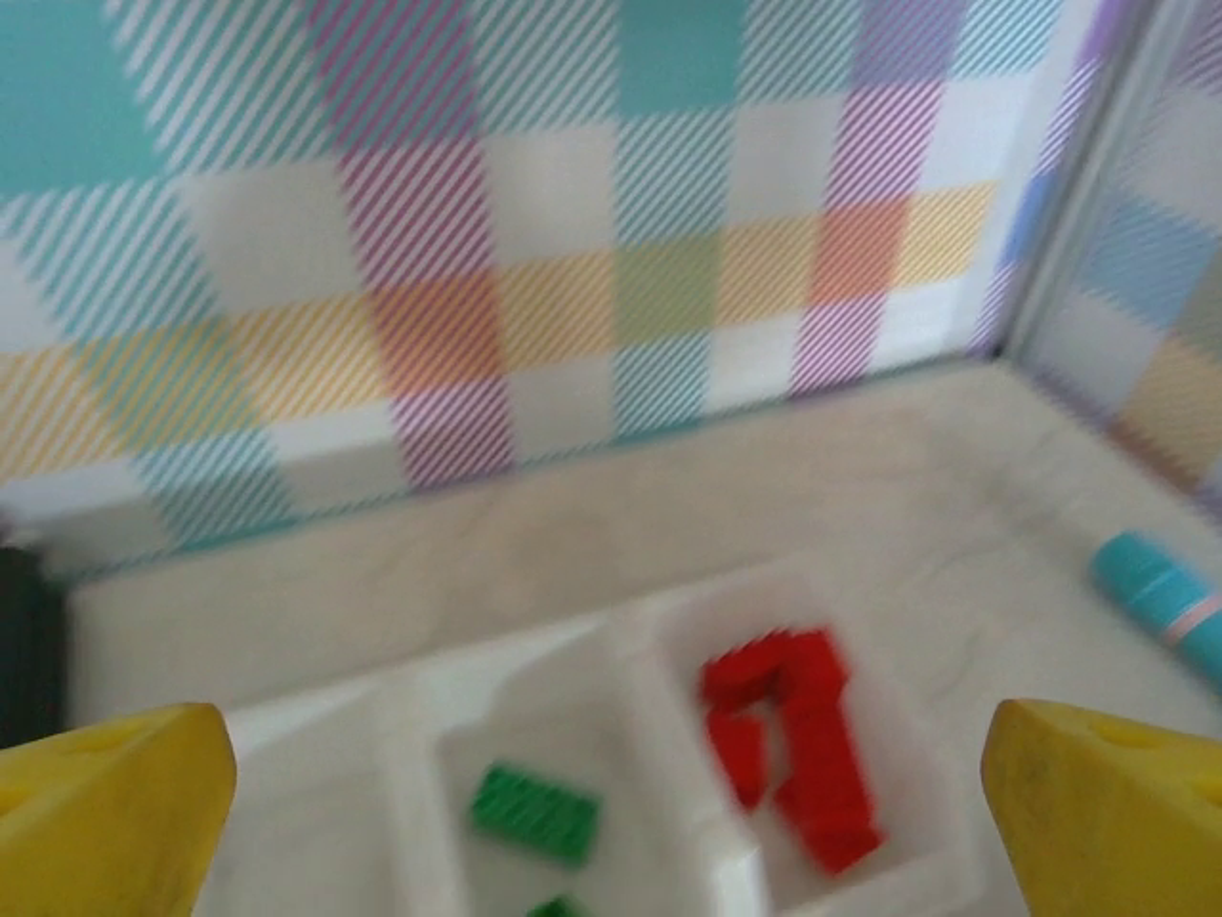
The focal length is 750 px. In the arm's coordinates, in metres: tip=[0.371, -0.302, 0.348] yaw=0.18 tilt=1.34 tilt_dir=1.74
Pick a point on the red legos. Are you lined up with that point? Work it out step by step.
Red legos: pixel (791, 736)
Where the gripper would land if lowered straight down: below the picture
Gap right in the picture: about 0.110 m
Gap up in the picture: about 0.162 m
Picture right, in the arm's axes = (cos(yaw), sin(yaw)) = (cos(0.18), sin(0.18)) = (0.984, 0.179)
Picture up, in the arm's axes = (-sin(yaw), cos(yaw)) = (-0.179, 0.984)
Move = gap right * picture right + gap up * picture up = 0.110 * (0.984, 0.179) + 0.162 * (-0.179, 0.984) = (0.079, 0.179) m
Goal = tip + move = (0.371, -0.302) + (0.079, 0.179) = (0.450, -0.123) m
Distance to move = sqrt(0.079^2 + 0.179^2) = 0.196 m
Lined up (within 0.02 m)? 0.196 >= 0.02, so no
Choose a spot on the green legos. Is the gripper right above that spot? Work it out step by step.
Green legos: pixel (535, 807)
Where the gripper would land if lowered straight down: below the picture
Gap right in the picture: about -0.023 m
Gap up in the picture: about 0.136 m
Picture right, in the arm's axes = (cos(yaw), sin(yaw)) = (cos(0.18), sin(0.18)) = (0.984, 0.179)
Picture up, in the arm's axes = (-sin(yaw), cos(yaw)) = (-0.179, 0.984)
Move = gap right * picture right + gap up * picture up = -0.023 * (0.984, 0.179) + 0.136 * (-0.179, 0.984) = (-0.047, 0.130) m
Goal = tip + move = (0.371, -0.302) + (-0.047, 0.130) = (0.324, -0.172) m
Distance to move = sqrt((-0.047)^2 + 0.130^2) = 0.138 m
Lined up (within 0.02 m)? 0.138 >= 0.02, so no
